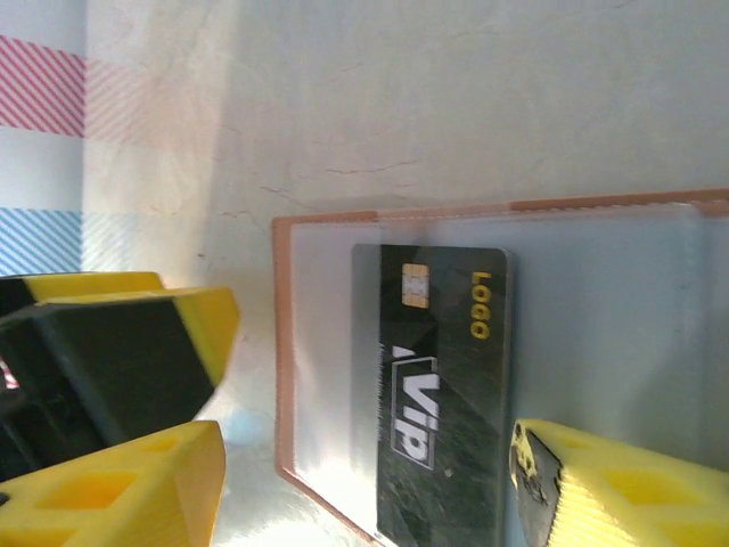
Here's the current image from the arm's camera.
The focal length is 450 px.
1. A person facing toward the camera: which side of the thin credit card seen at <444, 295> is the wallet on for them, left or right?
Left
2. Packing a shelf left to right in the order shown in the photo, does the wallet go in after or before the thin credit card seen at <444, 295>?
After
